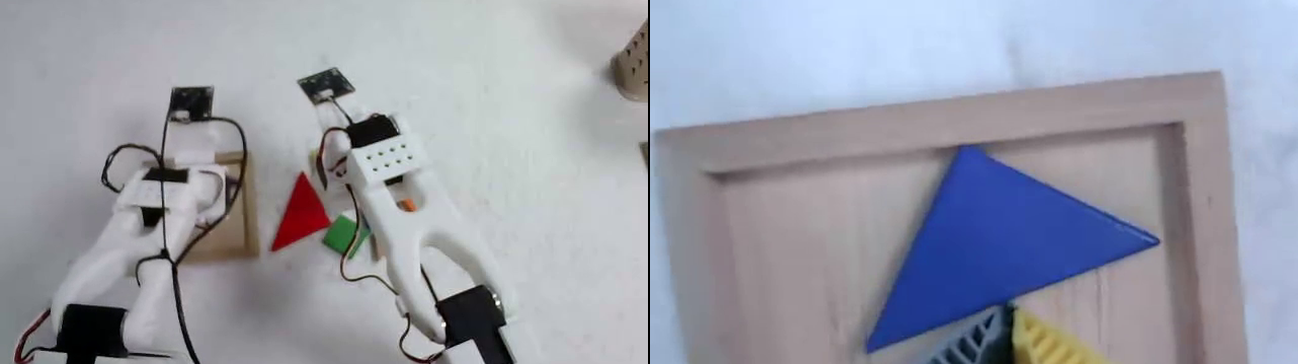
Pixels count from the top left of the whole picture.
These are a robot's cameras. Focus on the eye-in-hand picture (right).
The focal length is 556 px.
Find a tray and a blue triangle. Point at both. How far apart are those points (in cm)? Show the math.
Tray: at (1208, 240), depth ≈ 12.9 cm
Blue triangle: at (1002, 245), depth ≈ 12.3 cm
Difference across the image ≈ 4.7 cm
Depth difference = 12.9 − 12.3 = 0.6 cm
Distance = √(difference across the image² + depth difference²) = √(4.7² + 0.6²) = 4.7 cm
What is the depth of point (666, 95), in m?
0.125
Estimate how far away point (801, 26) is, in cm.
12.4
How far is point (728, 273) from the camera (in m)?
0.125
